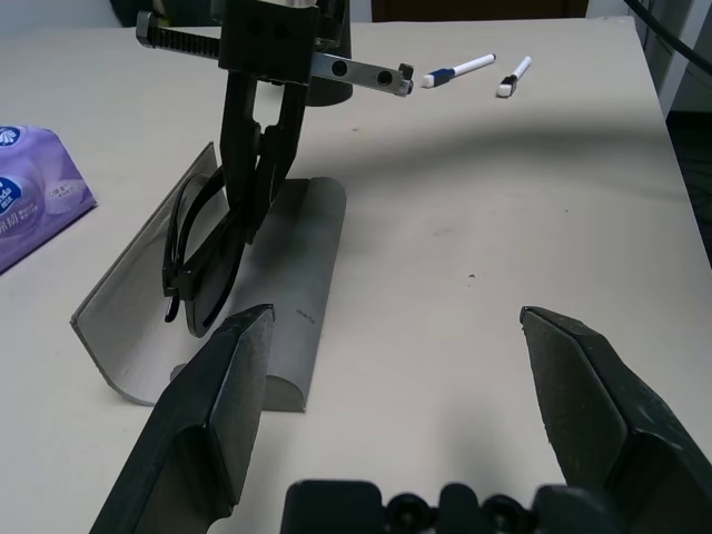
camera distance the surface at (187, 144) minus the surface at (422, 391):
9.0 inches
relative depth the surface at (692, 158) wrt the surface at (239, 190):
55.0 inches
spatial distance the surface at (692, 158) to the surface at (187, 144):
72.3 inches
distance from camera to the surface at (610, 250):
9.3 inches
